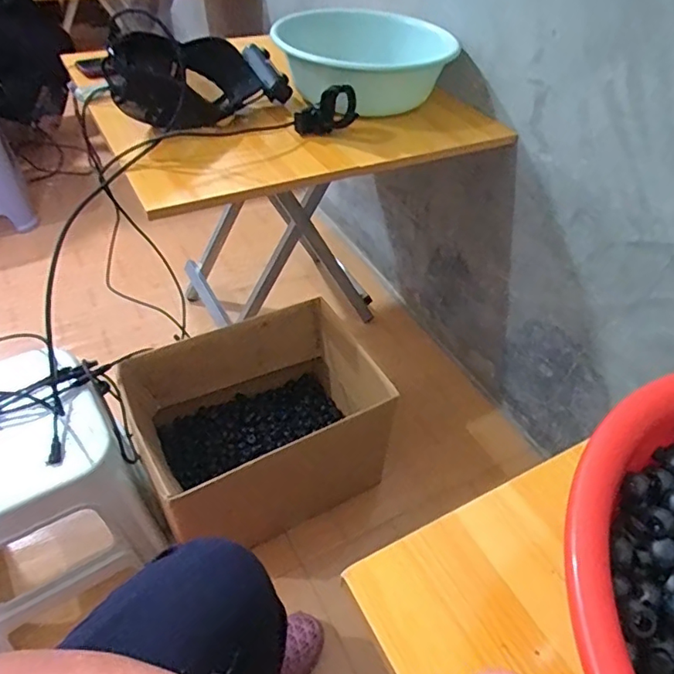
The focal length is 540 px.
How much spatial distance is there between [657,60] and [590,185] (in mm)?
180

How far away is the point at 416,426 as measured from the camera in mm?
1067

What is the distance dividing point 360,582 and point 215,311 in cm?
97.0

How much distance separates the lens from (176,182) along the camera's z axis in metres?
0.789

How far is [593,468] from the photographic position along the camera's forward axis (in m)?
0.287

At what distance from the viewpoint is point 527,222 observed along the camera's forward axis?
947mm

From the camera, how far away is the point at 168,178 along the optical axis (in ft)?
2.546

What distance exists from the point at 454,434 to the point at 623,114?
0.621 metres

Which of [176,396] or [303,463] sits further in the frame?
[176,396]

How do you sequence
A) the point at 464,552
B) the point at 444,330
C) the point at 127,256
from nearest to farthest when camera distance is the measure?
1. the point at 464,552
2. the point at 444,330
3. the point at 127,256

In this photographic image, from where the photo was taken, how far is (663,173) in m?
0.708

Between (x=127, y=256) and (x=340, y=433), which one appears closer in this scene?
(x=340, y=433)

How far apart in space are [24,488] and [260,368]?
1.468ft

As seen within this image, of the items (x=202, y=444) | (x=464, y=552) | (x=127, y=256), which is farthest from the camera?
(x=127, y=256)

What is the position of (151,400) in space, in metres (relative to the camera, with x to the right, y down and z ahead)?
(-0.311, 0.107, 0.898)

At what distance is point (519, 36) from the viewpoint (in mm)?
856

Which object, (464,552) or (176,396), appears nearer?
(464,552)

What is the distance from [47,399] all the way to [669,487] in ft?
2.314

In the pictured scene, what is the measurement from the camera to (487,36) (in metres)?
0.942

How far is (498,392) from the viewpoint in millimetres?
1113

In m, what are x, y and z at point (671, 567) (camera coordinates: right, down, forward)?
(0.174, 0.120, 0.280)

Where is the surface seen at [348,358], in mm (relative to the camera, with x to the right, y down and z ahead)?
(20, 37, 947)

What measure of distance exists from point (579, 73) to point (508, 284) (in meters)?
0.378
